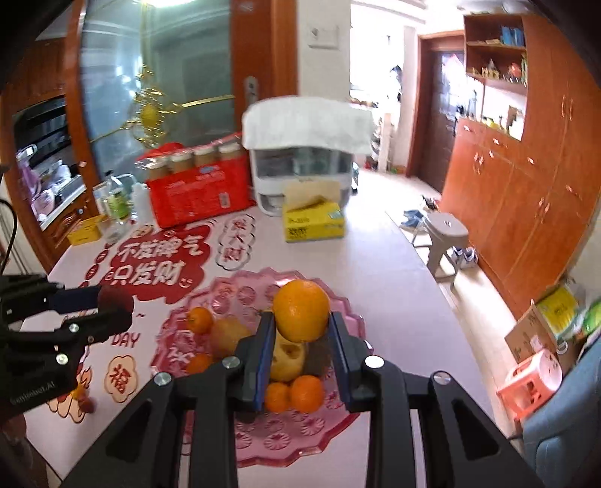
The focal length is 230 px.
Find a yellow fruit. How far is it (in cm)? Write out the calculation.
Pixel: (301, 305)
Endpoints: (301, 280), (301, 342)
Apparent size = 342 - 280 = 62 px
Real size ≈ 3.2 cm
Distance from the camera = focal length · real size / apparent size = 230 · 3.2 / 62 = 11.9 cm
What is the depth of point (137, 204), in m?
0.580
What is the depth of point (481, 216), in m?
1.368
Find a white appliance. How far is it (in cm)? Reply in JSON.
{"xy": [295, 137], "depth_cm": 44.5}
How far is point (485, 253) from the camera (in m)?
1.371
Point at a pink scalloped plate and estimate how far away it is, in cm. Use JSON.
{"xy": [276, 439], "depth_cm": 19.0}
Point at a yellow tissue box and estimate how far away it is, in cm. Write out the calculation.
Pixel: (320, 221)
Endpoints: (284, 224), (344, 218)
Apparent size = √((344 - 284)² + (224 - 218)²) = 60 px
Real size ≈ 13.2 cm
Distance from the camera = focal length · real size / apparent size = 230 · 13.2 / 60 = 50.6 cm
